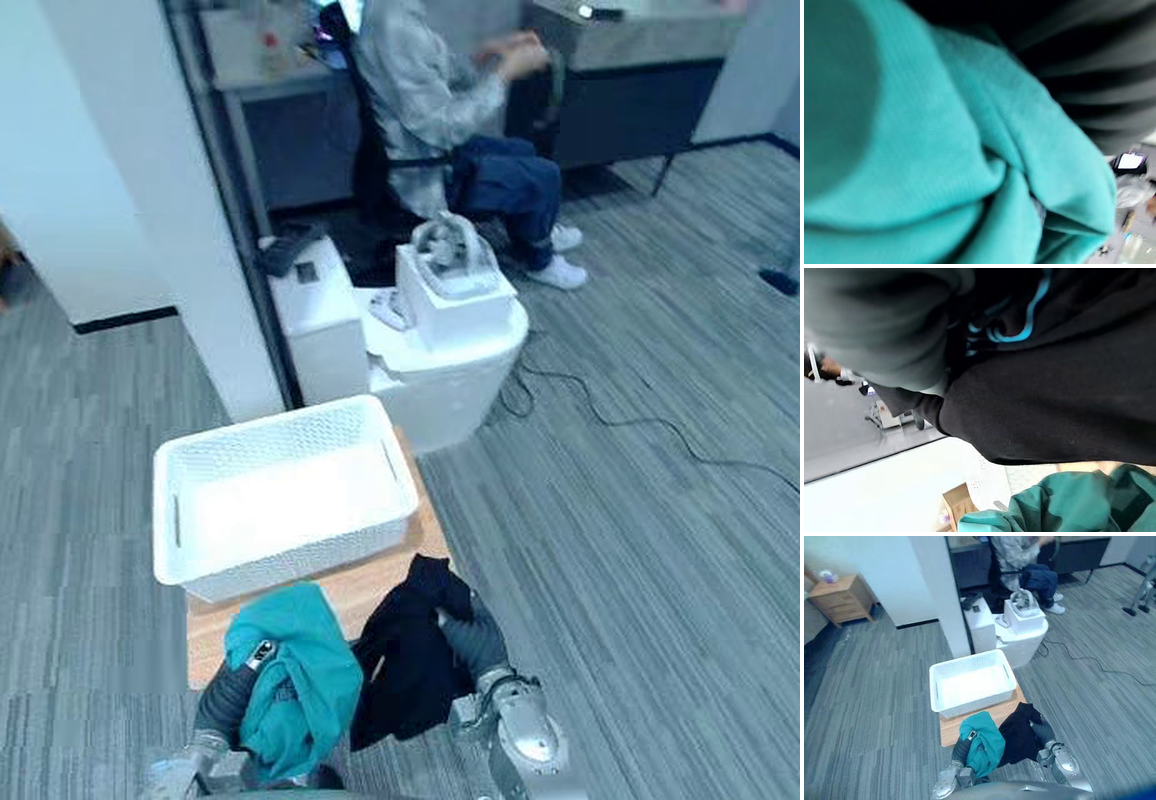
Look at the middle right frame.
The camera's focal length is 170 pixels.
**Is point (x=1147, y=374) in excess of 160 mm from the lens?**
no

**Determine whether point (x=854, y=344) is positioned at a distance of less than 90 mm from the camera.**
yes

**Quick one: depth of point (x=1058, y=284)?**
approx. 72 mm

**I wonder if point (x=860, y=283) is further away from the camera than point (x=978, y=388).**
no

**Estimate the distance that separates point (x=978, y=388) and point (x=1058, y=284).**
approx. 58 mm

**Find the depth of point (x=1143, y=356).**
approx. 88 mm

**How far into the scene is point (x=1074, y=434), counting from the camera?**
approx. 83 mm

